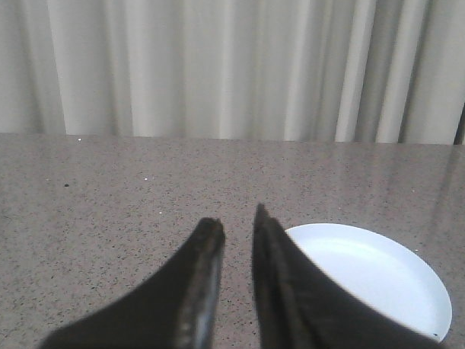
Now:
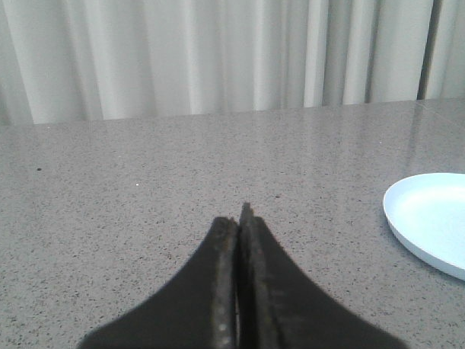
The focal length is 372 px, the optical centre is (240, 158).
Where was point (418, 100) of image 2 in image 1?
[456, 145]
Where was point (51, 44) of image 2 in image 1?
[91, 59]
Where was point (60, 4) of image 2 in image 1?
[104, 22]
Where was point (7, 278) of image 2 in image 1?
[24, 305]
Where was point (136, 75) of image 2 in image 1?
[170, 96]
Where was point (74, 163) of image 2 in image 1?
[100, 181]
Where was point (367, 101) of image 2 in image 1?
[401, 142]
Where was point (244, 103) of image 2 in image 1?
[274, 131]
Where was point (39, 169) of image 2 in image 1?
[65, 184]
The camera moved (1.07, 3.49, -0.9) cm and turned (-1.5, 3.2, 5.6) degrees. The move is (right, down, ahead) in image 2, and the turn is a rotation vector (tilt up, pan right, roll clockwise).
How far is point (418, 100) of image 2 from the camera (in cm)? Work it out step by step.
In image 1: (456, 145)
Lens distortion: small
Corrected for the turn = (456, 145) rotated by (1.5, -3.2, -5.6) degrees = (427, 116)
Disparity in y = 116 - 100 = 16 px
Pixels from centre = 116 - 158 = -42 px
Depth = (focal length × move down - pixels from centre × move ahead) / disparity = (372 × 3.49 - (-42) × (-0.9)) / 16 = (1298.28 - 37.8) / 16 = 1260.48 / 16 = 78.8 cm
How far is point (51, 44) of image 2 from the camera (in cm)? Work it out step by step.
In image 1: (91, 59)
Lens distortion: small
Corrected for the turn = (91, 59) rotated by (1.5, -3.2, -5.6) degrees = (55, 62)
Disparity in y = 62 - 44 = 18 px
Pixels from centre = 62 - 158 = -96 px
Depth = (focal length × move down - pixels from centre × move ahead) / disparity = (372 × 3.49 - (-96) × (-0.9)) / 18 = (1298.28 - 86.4) / 18 = 1211.88 / 18 = 67.3 cm
